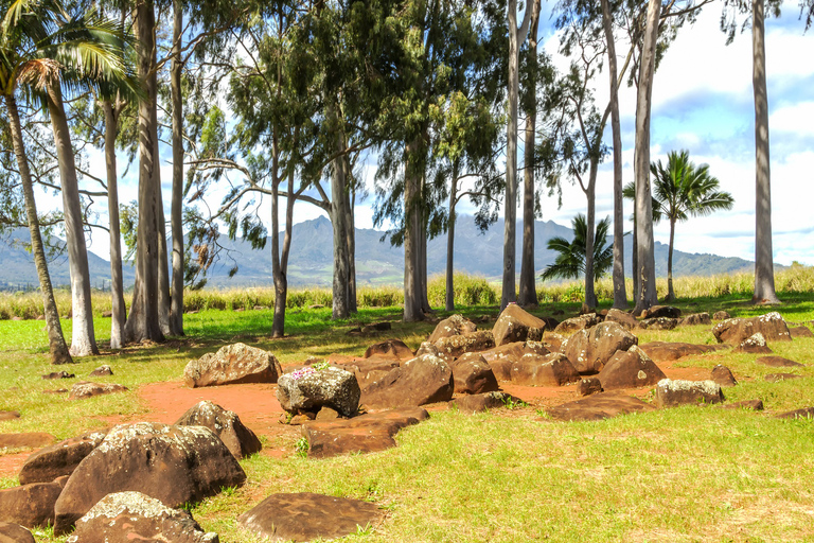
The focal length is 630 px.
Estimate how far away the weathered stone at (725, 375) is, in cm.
838.3
